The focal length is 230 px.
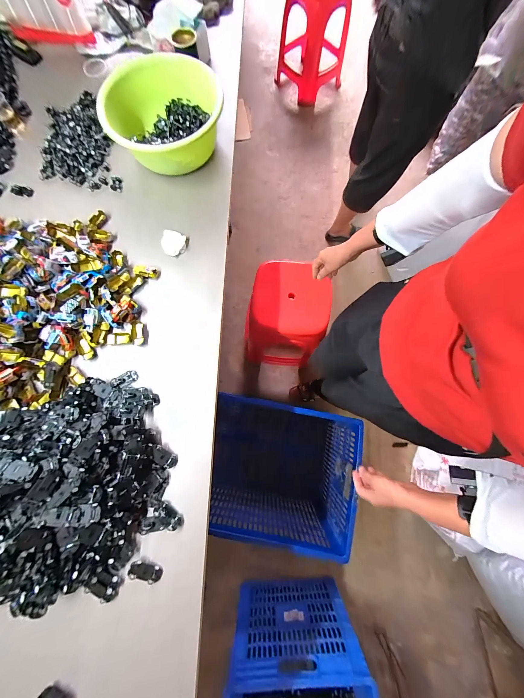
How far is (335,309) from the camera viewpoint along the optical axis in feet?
5.54

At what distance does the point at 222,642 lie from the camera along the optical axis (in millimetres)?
1012

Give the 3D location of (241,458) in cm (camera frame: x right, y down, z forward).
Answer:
(-10.1, 55.2, 115.6)

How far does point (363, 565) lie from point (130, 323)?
5.024ft

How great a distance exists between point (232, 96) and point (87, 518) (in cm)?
146.1

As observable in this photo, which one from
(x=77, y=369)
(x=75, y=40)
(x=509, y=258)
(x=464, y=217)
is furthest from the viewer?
(x=75, y=40)

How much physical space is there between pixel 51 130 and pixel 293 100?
163.8 cm

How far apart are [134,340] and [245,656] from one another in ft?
3.72

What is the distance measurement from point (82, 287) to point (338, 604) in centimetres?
150.0

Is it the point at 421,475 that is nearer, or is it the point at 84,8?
the point at 84,8

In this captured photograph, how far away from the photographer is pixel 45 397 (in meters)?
0.55

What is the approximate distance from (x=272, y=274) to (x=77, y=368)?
0.67 m

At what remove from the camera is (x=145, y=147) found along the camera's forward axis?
563 mm

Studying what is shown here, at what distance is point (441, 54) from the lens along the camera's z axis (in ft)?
2.10

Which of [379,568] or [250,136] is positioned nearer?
[379,568]

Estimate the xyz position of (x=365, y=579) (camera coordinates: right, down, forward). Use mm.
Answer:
(503, 1122, 1114)

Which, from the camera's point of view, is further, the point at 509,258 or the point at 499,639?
the point at 499,639

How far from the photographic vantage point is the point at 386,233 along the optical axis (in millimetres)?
437

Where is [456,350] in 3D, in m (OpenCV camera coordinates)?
(0.240, 0.002, 0.284)

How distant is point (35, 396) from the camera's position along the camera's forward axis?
54.9 centimetres

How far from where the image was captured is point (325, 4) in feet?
4.05

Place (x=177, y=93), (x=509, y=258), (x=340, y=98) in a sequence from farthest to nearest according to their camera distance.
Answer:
(x=340, y=98) > (x=177, y=93) > (x=509, y=258)

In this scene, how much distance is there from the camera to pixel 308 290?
85.5 centimetres
